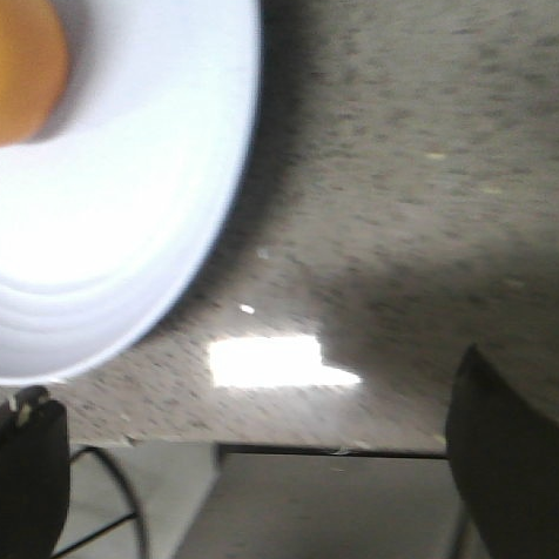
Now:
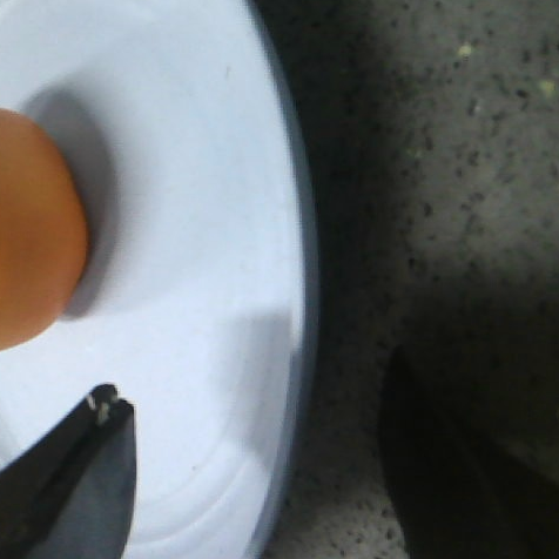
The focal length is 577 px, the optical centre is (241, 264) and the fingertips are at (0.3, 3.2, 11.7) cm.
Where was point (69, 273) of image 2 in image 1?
[54, 88]
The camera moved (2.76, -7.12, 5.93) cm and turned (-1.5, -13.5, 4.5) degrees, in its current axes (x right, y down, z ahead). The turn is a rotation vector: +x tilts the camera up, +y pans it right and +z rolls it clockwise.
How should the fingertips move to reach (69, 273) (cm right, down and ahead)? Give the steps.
Match in image 1: (54, 88)
Lens distortion: small
Without the rotation = (54, 88) rotated by (1.5, 13.5, -4.5) degrees = (182, 90)
Shift in y = 90 - 273 = -183 px
Pixels from centre = 90 - 264 = -174 px
Depth = (focal length * move down - pixels from centre * move ahead) / shift = (577 * (-7.12) - (-174) * 5.93) / (-183) = (-4108.24 - (-1031.82)) / (-183) = -3076.42 / (-183) = 16.8 cm
Right of the camera = (x - centre x) * depth / focal length = (69 - 241) * 16.8 / 577 = -5.0 cm
Down from the camera = (y - centre y) * depth / focal length = (273 - 264) * 16.8 / 577 = 0.3 cm
Offset = (right, down, depth) - fingertips = (-5.0, 0.3, 16.8) - (0.3, 3.2, 11.7) = (-5.3, -2.9, 5.1) cm
Would the fingertips close on that exact spot? no
